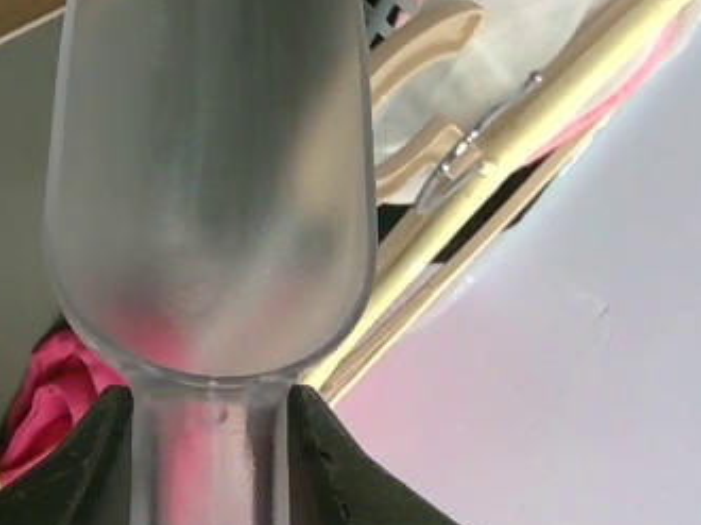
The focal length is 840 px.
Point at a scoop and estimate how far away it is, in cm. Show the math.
Position in the image: (209, 177)
Endpoints: (73, 324), (351, 324)
Apparent span = 351 - 73 = 278 px
Actual span: about 4.2 cm
Distance from the camera = focal length * actual span / apparent span = 840 * 4.2 / 278 = 12.7 cm
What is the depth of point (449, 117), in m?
0.286
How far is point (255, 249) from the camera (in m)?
0.127
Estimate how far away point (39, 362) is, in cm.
45.1
